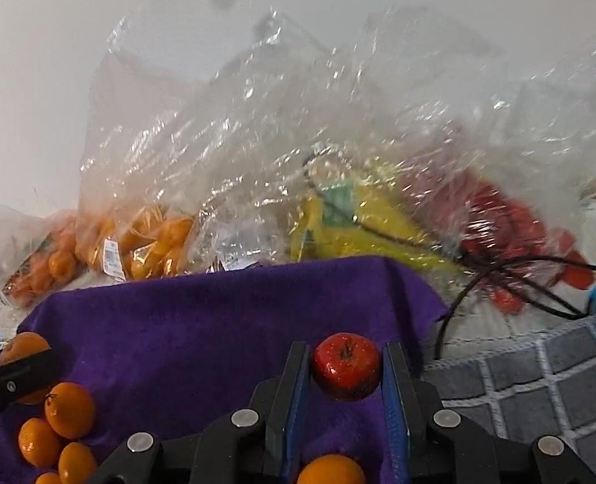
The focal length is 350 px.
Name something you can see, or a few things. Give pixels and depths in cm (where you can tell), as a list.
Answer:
- clear plastic bags (339, 153)
- red fruit (346, 365): 10.4 cm

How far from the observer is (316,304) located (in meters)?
0.236

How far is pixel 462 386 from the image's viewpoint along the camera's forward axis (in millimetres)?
175

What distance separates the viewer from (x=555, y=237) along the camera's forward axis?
210mm

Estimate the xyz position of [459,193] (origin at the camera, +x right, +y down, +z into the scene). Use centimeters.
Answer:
(10.9, -3.4, 21.5)

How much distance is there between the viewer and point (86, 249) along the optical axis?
372 mm

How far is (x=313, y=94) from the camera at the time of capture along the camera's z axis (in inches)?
9.43

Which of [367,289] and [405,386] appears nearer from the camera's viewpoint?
[405,386]

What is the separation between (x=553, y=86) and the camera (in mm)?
243

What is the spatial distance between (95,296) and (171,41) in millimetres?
250

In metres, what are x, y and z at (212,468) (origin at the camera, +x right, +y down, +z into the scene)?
(-0.019, 0.046, 0.059)

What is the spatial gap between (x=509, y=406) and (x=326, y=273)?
0.147 meters

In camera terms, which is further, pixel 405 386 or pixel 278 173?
pixel 278 173

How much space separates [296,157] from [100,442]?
267mm

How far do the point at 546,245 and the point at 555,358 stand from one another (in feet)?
0.290

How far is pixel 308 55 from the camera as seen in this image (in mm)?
268

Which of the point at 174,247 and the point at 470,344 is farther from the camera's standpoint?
the point at 174,247

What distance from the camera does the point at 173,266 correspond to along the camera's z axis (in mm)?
307
